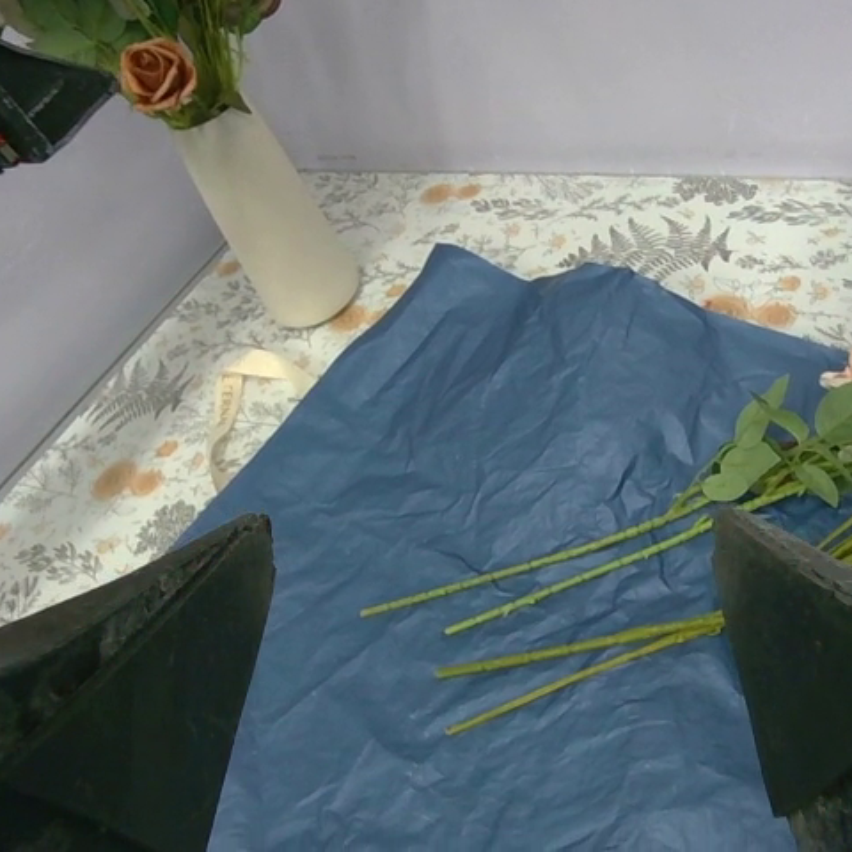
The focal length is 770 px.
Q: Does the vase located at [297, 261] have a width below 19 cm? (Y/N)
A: Y
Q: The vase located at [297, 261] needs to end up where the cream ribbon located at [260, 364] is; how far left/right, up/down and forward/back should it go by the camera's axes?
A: 4.5 cm left / 9.2 cm down / 3.6 cm forward
